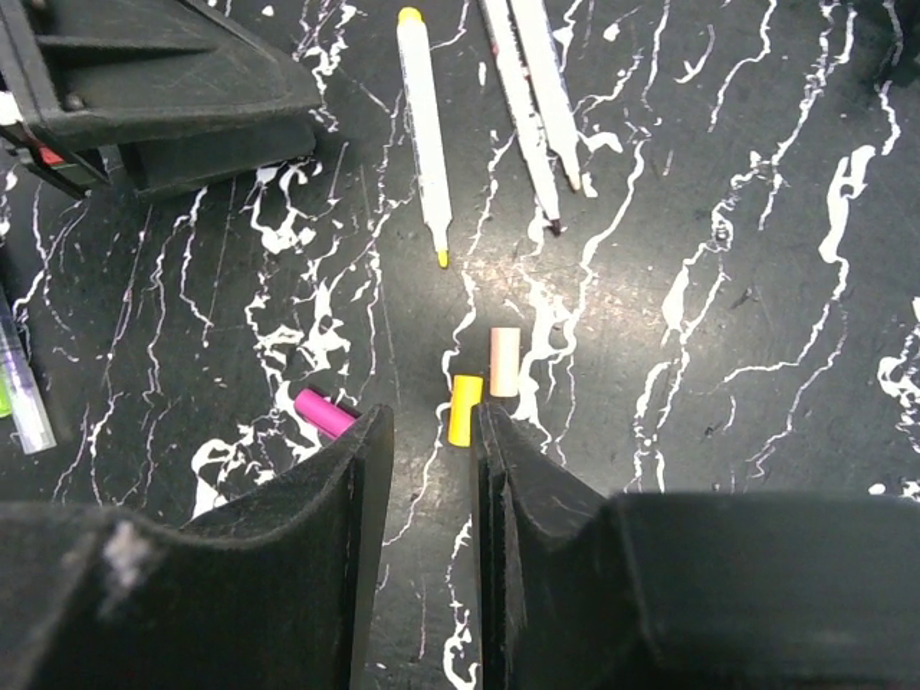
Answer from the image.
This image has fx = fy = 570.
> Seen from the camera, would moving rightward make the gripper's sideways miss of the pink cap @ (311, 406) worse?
Yes.
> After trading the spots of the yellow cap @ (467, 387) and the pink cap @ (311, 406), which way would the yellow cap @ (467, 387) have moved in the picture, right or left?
Left.
